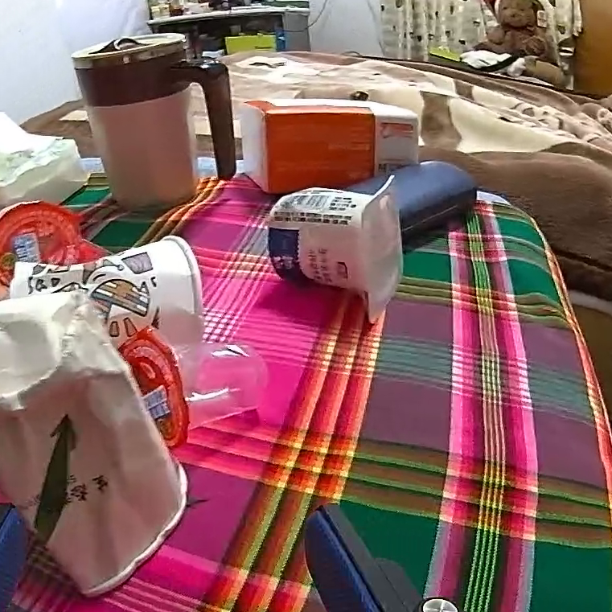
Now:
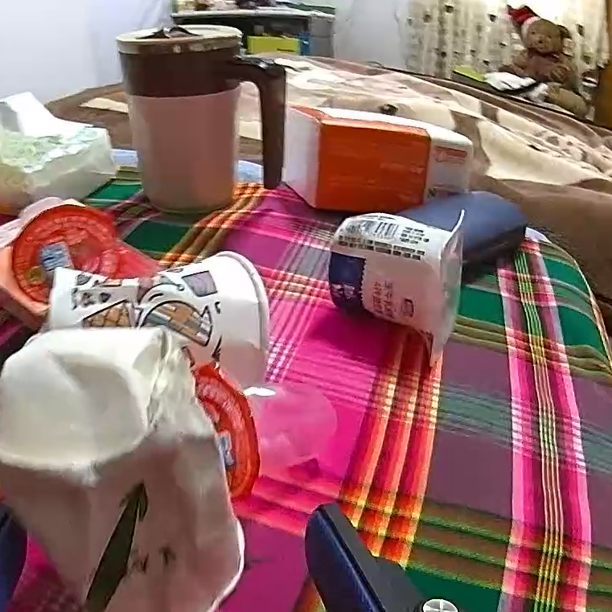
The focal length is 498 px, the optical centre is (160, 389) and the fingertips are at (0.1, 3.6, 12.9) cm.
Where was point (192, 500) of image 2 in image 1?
[112, 429]
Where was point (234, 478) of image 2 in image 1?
[171, 425]
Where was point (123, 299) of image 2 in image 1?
[71, 282]
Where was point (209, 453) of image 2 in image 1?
[122, 388]
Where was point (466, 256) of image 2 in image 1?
[408, 220]
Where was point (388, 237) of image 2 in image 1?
[318, 207]
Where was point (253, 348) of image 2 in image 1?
[188, 314]
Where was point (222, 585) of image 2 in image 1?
[163, 519]
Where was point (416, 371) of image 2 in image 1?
[356, 328]
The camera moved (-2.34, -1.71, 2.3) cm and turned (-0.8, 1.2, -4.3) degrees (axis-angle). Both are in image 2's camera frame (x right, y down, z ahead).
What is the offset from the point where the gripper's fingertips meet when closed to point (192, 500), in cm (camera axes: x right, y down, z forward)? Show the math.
Same point in image 1: (112, 429)
Lens distortion: small
Without the rotation = (112, 429) rotated by (0.8, -1.2, 4.3) degrees = (99, 418)
Disparity in x = 99 - 192 = -93 px
Pixels from centre = 99 - 160 = -61 px
Depth = (focal length * move right - pixels from centre * move ahead) / disparity = (498 * (-2.34) - (-61) * 2.3) / (-93) = (-1165.32 - (-140.3)) / (-93) = -1025.02 / (-93) = 11.0 cm
Right of the camera = (x - centre x) * depth / focal length = (192 - 160) * 11.0 / 498 = 0.7 cm
Down from the camera = (y - centre y) * depth / focal length = (500 - 389) * 11.0 / 498 = 2.5 cm
From the fingertips = (right, down, depth) - fingertips = (0.7, 2.5, 11.0) - (0.1, 3.6, 12.9) = (0.6, -1.1, -1.9) cm
Between the fingers? maybe
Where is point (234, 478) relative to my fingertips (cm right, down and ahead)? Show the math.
Same point in image 1: (171, 425)
Lens distortion: small
Without the rotation = (171, 425) rotated by (0.8, -1.2, 4.3) degrees = (158, 418)
Disparity in x = 158 - 234 = -76 px
Pixels from centre = 158 - 160 = -2 px
Depth = (focal length * move right - pixels from centre * move ahead) / disparity = (498 * (-2.34) - (-2) * 2.3) / (-76) = (-1165.32 - (-4.6)) / (-76) = -1160.72 / (-76) = 15.3 cm
Right of the camera = (x - centre x) * depth / focal length = (234 - 160) * 15.3 / 498 = 2.3 cm
Down from the camera = (y - centre y) * depth / focal length = (478 - 389) * 15.3 / 498 = 2.7 cm
From the fingertips = (right, down, depth) - fingertips = (2.3, 2.7, 15.3) - (0.1, 3.6, 12.9) = (2.2, -0.9, 2.4) cm
Between the fingers? no
